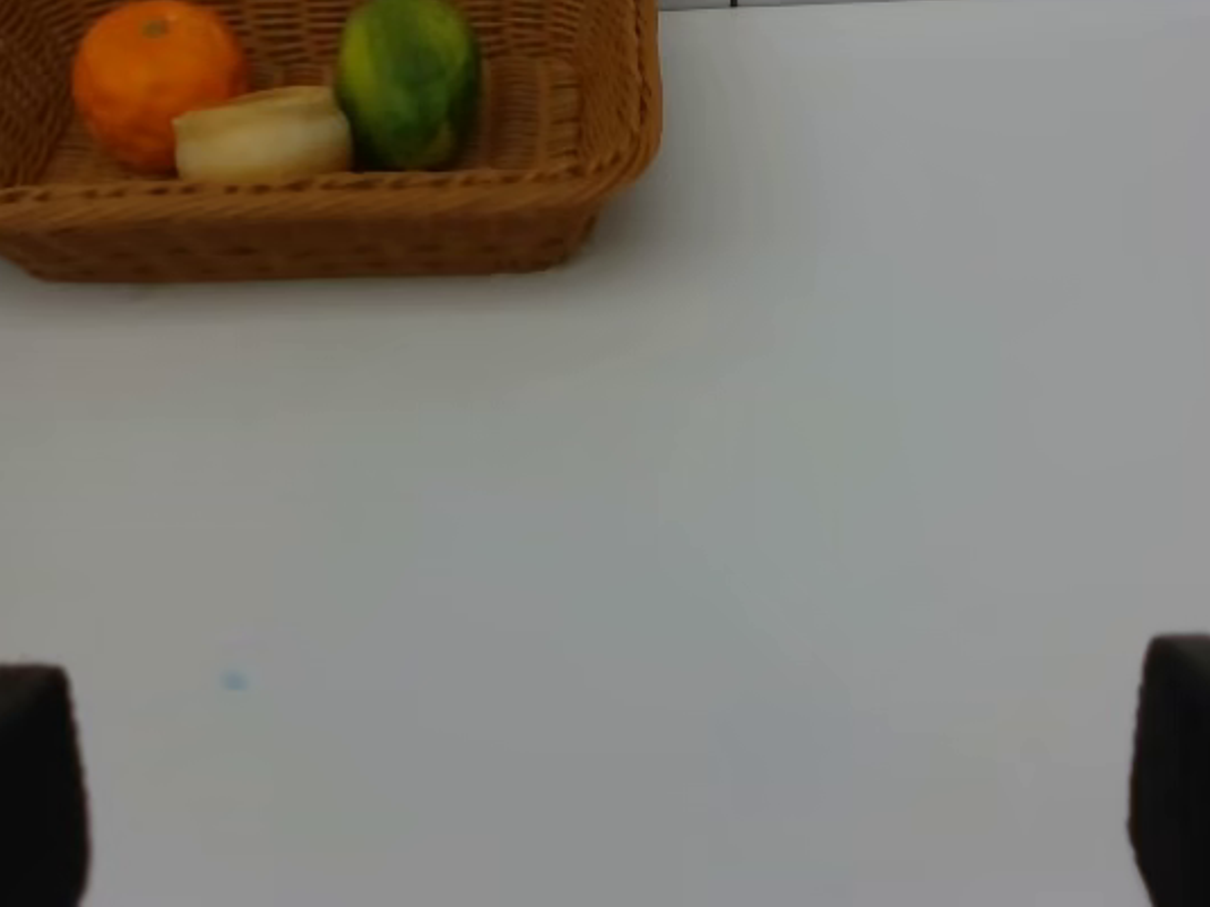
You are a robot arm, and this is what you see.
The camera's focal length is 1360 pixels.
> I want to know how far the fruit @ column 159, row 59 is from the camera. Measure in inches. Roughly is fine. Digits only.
22
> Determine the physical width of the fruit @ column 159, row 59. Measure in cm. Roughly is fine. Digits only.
7
